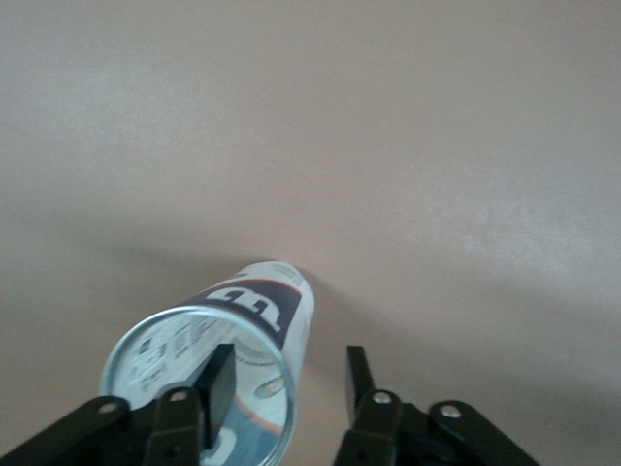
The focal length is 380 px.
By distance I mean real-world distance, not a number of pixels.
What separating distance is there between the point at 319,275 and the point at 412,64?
20.8 centimetres

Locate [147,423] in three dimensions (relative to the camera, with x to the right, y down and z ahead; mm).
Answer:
(-49, 55, 110)

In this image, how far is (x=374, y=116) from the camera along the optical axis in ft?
1.114

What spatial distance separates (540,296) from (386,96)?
0.749ft

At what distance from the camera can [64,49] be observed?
0.349m

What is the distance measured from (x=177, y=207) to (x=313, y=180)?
0.129 metres

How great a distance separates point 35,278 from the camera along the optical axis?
35.6 cm

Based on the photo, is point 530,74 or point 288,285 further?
point 530,74

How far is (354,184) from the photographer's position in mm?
342

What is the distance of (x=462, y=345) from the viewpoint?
341 mm

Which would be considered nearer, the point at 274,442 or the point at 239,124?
the point at 274,442

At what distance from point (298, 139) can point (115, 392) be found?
0.249m

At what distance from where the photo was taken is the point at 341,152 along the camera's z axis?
0.342 meters

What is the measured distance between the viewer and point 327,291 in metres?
0.345

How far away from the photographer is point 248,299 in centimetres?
18.7

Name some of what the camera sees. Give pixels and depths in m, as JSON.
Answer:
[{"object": "can", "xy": [253, 309], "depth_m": 0.178}]

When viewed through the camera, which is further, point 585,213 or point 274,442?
point 585,213

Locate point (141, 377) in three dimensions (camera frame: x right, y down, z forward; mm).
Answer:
(-84, 68, 181)
